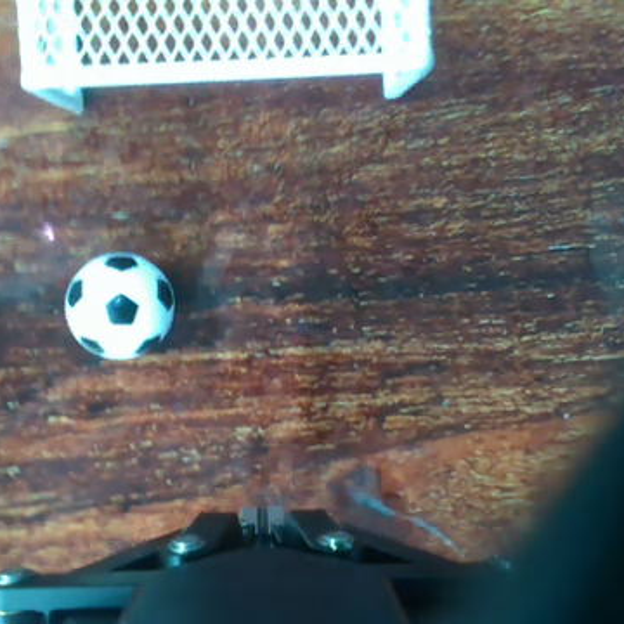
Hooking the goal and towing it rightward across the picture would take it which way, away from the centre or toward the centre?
toward the centre

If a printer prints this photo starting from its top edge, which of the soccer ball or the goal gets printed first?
the goal

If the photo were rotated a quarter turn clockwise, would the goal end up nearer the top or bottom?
top

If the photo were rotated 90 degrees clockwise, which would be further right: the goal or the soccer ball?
the goal

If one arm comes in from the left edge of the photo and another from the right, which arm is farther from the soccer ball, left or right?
right

